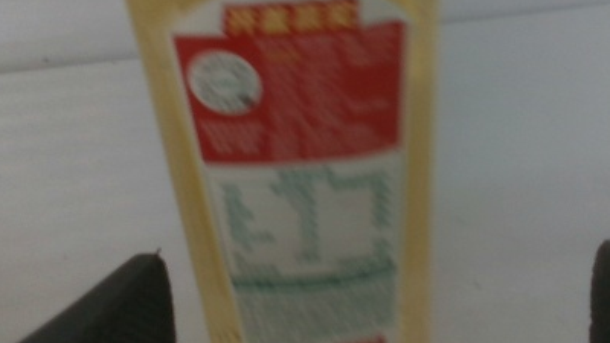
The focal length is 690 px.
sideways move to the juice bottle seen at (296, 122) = Left: 15 mm.
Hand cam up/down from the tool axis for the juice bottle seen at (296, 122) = Up.
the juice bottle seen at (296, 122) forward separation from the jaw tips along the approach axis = 21 mm.
